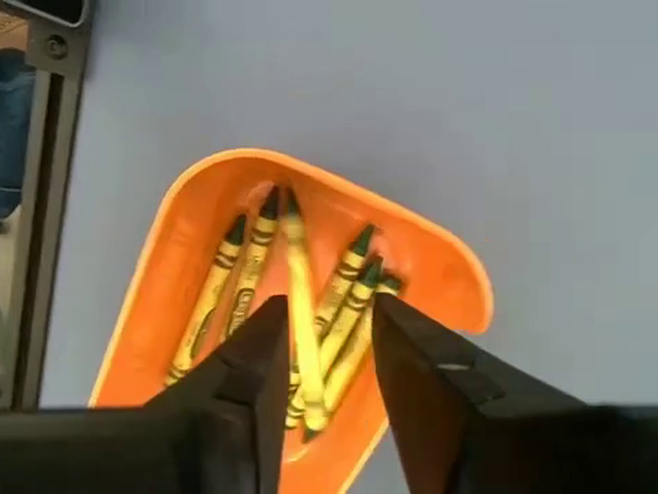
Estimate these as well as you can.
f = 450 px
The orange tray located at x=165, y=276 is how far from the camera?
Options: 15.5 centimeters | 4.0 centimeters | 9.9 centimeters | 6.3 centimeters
15.5 centimeters
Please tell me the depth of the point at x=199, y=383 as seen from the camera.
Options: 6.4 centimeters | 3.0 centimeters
6.4 centimeters
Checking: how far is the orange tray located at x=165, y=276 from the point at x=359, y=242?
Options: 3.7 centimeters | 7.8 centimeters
7.8 centimeters
